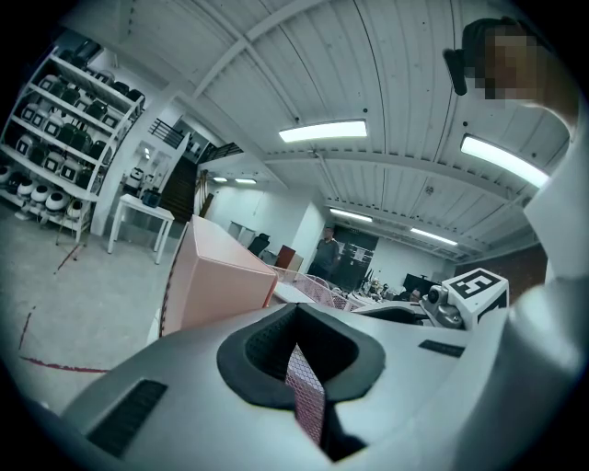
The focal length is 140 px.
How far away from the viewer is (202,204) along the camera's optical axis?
405.2 cm

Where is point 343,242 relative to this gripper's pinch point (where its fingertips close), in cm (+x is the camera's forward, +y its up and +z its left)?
(478.7, -21.4, -174.6)

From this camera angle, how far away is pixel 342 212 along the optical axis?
140.54 inches

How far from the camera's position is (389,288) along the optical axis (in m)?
3.881

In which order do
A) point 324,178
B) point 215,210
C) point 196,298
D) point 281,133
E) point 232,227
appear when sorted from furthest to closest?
point 215,210 → point 232,227 → point 324,178 → point 281,133 → point 196,298

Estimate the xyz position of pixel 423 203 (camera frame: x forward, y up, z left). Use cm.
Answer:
(222.4, 64.6, -263.6)

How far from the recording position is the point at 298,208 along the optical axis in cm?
373.9

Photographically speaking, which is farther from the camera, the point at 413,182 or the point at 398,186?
the point at 398,186

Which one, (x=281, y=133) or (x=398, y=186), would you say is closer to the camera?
(x=281, y=133)

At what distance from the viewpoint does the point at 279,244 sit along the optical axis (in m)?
3.683

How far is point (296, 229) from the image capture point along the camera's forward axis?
3590 millimetres

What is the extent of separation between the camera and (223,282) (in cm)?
7.9

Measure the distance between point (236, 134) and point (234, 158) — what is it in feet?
5.697

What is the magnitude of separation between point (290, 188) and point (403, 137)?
3155 mm

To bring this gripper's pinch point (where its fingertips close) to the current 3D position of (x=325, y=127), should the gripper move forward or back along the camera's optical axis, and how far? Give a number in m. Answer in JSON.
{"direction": "forward", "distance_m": 1.230}

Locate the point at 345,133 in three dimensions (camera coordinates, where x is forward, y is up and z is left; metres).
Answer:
(1.307, 1.138, -0.561)

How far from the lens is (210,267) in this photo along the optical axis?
74 millimetres

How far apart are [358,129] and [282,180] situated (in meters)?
2.975

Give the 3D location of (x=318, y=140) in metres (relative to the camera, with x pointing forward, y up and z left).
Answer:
(2.069, 1.608, -0.395)

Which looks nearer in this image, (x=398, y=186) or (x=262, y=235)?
(x=398, y=186)

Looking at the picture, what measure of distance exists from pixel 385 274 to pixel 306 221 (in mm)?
3153

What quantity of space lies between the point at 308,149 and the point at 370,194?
173.1cm

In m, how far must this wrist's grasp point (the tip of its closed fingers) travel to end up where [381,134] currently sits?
2.244

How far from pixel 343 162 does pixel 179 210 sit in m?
5.102

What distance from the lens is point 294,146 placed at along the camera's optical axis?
2474 mm

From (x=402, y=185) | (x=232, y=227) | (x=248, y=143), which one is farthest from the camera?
(x=232, y=227)

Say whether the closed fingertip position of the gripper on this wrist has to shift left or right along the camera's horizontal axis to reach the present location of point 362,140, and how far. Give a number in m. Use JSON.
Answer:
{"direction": "right", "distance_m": 0.966}
